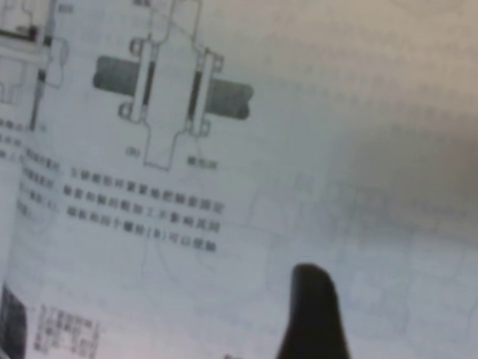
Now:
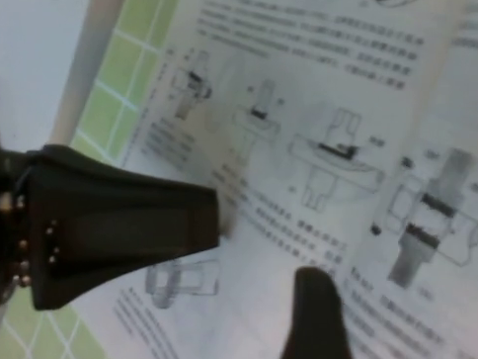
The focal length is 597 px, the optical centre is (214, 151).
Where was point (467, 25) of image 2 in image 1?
out of view
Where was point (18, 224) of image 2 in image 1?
out of view
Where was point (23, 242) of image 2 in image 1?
out of view
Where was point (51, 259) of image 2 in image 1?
out of view
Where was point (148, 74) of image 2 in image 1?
out of view
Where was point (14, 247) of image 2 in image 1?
out of view
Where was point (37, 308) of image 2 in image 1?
out of view
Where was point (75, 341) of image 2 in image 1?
out of view
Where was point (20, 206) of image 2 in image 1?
out of view
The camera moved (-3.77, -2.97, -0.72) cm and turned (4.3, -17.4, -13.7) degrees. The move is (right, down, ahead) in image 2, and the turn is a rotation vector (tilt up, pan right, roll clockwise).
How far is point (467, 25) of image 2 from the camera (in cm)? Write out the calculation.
Match in image 1: out of view, so can't triangulate
Depth by eye ≈ 18.3 cm
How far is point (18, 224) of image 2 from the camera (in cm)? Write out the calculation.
Match in image 1: out of view, so can't triangulate
Depth by eye ≈ 22.9 cm
